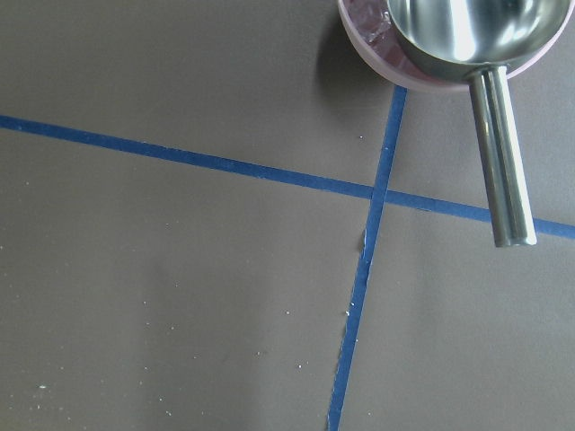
From where the picture was taken, point <345, 243> is about 32.3 cm away.
From where the picture was taken, point <262, 232> is about 32.4 cm away.
From where the picture was taken, point <116, 78> is about 32.6 cm away.
From where the picture was taken, point <302, 192> is about 32.3 cm away.
